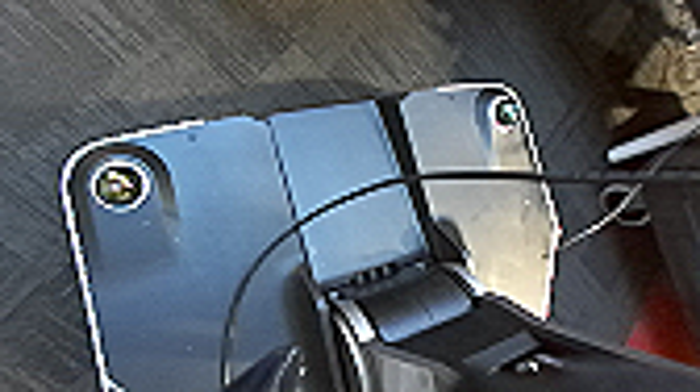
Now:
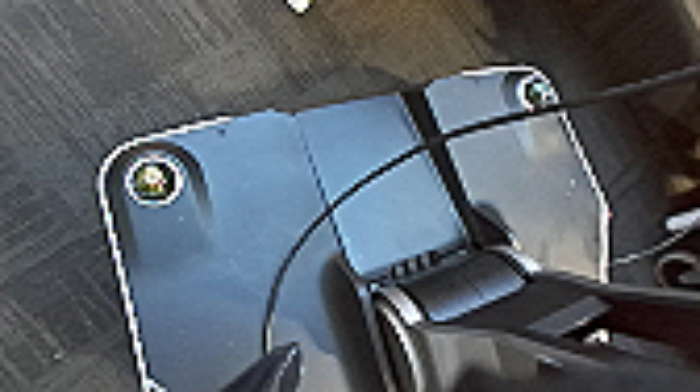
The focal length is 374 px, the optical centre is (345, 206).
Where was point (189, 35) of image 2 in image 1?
[105, 45]
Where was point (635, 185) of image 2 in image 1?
[579, 123]
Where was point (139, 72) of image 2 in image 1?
[59, 98]
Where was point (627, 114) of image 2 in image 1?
[570, 53]
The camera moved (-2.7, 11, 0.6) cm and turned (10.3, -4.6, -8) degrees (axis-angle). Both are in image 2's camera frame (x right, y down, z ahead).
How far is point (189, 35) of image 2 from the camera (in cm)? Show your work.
Same point in image 1: (105, 45)
Lens distortion: small
Without the rotation = (105, 45) rotated by (-10.3, 4.6, 8) degrees = (176, 99)
Disparity in y = 99 - 35 = 64 px
Pixels from centre = 99 - 206 = -107 px
Depth = (focal length * move down - pixels from centre * move ahead) / disparity = (374 * 11 - (-107) * 0.6) / 64 = (4114 - (-64.2)) / 64 = 4178.2 / 64 = 65.3 cm
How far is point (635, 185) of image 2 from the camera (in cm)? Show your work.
Same point in image 1: (579, 123)
Lens distortion: small
Without the rotation = (579, 123) rotated by (-10.3, 4.6, 8) degrees = (624, 225)
Disparity in y = 225 - 185 = 40 px
Pixels from centre = 225 - 206 = 19 px
Depth = (focal length * move down - pixels from centre * move ahead) / disparity = (374 * 11 - 19 * 0.6) / 40 = (4114 - 11.4) / 40 = 4102.6 / 40 = 102.6 cm
